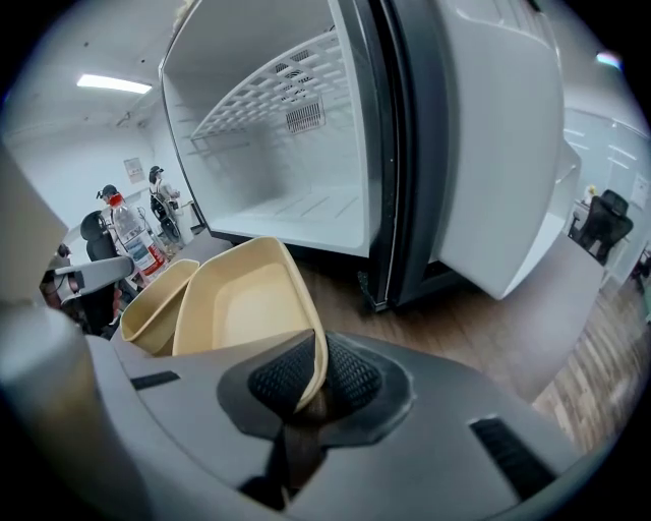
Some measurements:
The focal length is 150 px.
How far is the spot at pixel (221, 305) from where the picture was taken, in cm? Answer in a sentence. From where the picture was taken, the spot at pixel (221, 305) is about 16 centimetres away.
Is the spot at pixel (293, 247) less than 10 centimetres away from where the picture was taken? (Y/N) N
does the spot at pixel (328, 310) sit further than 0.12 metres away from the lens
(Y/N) Y
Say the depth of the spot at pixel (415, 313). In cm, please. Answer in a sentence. Looking through the camera, the spot at pixel (415, 313) is about 14 centimetres away.
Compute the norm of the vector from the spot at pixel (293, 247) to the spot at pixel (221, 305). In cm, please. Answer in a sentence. The distance of the spot at pixel (293, 247) from the spot at pixel (221, 305) is about 12 centimetres.
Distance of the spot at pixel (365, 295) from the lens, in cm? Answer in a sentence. The distance from the camera to the spot at pixel (365, 295) is 14 centimetres.
